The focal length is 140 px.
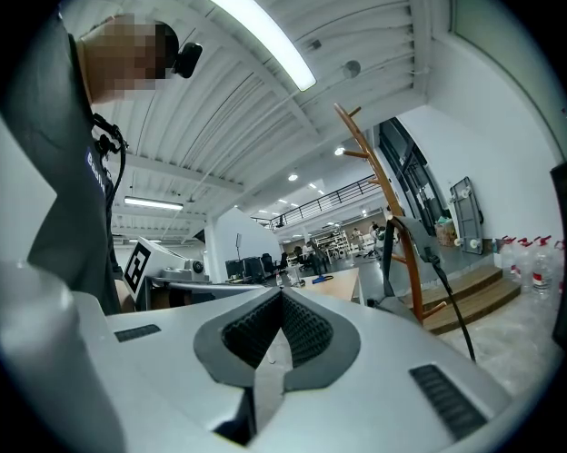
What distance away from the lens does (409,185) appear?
11.586ft

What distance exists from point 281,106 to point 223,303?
2.043 metres

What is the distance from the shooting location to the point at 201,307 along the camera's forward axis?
70 mm

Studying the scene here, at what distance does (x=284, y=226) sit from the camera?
536.9 cm

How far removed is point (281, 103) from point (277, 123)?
47.8 centimetres

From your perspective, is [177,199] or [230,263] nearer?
[177,199]

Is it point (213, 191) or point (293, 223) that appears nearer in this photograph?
point (213, 191)

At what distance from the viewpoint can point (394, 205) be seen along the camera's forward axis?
0.369 m

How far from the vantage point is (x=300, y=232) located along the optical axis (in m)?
5.340

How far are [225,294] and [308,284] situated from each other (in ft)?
5.348

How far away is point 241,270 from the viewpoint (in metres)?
3.450

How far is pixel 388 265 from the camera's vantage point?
0.337 metres

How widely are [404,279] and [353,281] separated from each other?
132.6 centimetres

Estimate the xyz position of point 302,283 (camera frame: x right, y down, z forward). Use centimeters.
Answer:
(23.0, 71.5, 163.2)

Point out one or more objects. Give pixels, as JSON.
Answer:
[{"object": "rack", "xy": [411, 271]}, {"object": "hanging strap", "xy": [442, 277]}]

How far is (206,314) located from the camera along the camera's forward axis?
0.065m

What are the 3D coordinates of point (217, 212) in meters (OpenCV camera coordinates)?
(-1.813, -0.370, 3.564)
